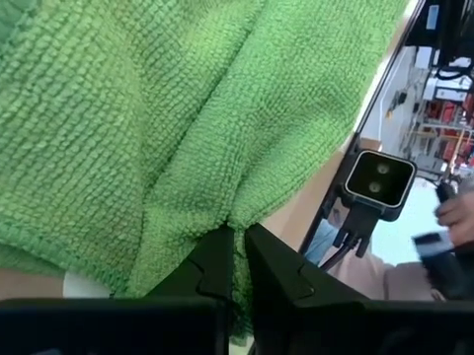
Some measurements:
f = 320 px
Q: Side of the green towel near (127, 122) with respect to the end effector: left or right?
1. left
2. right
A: 1
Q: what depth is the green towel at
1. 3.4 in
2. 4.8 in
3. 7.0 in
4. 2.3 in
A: 1
